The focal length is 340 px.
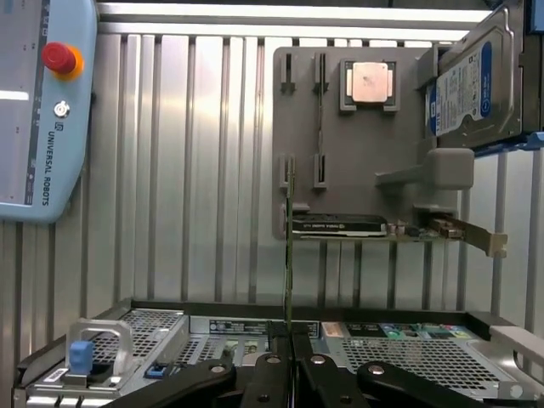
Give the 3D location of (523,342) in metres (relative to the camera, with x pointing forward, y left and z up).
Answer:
(0.288, -0.220, -0.117)

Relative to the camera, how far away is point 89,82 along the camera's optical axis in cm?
35.8

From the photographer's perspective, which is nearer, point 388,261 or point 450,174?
point 450,174

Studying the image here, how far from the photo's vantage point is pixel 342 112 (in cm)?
36.7

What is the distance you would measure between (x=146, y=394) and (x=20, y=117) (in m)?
0.395

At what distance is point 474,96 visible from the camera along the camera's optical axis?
27.4 cm

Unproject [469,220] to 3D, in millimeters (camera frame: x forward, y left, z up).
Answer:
(380, -227, -14)

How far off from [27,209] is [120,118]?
0.140 metres

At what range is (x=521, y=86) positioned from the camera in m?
0.223

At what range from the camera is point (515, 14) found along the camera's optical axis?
230mm

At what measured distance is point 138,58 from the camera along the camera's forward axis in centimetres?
38.4

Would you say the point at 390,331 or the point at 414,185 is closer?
the point at 390,331

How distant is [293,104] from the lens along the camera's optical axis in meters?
0.373

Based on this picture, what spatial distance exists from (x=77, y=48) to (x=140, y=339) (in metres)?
0.306

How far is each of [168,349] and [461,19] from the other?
0.468m

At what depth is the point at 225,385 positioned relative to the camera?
3.45 inches

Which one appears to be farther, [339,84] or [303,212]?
[339,84]
